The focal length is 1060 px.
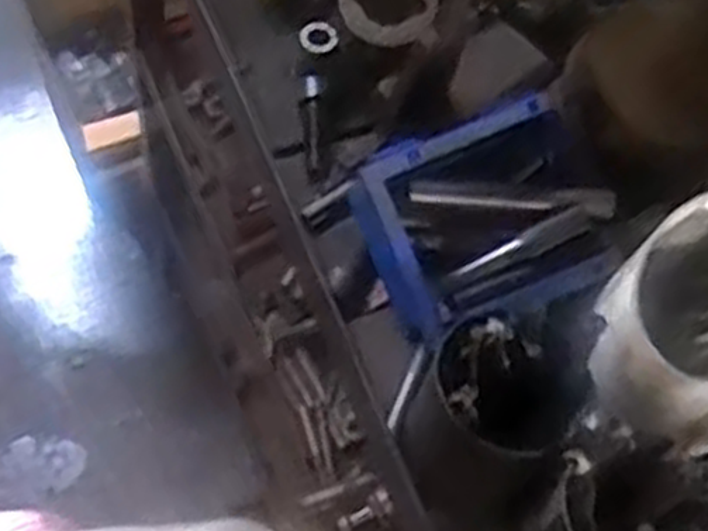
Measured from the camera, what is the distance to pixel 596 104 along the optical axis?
617 mm

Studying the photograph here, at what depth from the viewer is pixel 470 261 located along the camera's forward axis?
601mm

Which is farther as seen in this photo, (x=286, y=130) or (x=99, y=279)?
(x=99, y=279)

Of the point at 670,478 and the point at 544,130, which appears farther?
the point at 544,130

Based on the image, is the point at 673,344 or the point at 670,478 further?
the point at 673,344

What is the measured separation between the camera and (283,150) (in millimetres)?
674

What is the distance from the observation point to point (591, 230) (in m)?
0.60

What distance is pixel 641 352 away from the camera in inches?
21.07

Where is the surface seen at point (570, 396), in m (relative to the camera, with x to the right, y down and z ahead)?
(0.103, 0.062, 0.515)

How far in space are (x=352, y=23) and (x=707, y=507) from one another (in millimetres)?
350

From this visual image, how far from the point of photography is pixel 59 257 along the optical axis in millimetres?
1593

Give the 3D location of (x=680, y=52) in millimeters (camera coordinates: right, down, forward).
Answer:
(181, -118, 590)

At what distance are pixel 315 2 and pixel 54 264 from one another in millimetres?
999

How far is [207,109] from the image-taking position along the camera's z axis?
0.99 m

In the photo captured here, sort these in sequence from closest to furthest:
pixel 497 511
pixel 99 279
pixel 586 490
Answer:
pixel 586 490 < pixel 497 511 < pixel 99 279

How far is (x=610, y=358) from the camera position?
0.54 m

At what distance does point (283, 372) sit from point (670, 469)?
474 millimetres

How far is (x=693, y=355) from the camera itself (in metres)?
0.57

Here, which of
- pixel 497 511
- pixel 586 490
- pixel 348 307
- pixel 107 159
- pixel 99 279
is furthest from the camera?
pixel 99 279

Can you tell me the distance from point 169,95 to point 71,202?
693 mm

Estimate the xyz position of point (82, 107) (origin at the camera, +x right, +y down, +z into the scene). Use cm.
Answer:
(-34.5, -20.0, 133.3)

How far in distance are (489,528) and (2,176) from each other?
127.8 centimetres

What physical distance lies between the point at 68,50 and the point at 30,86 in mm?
374
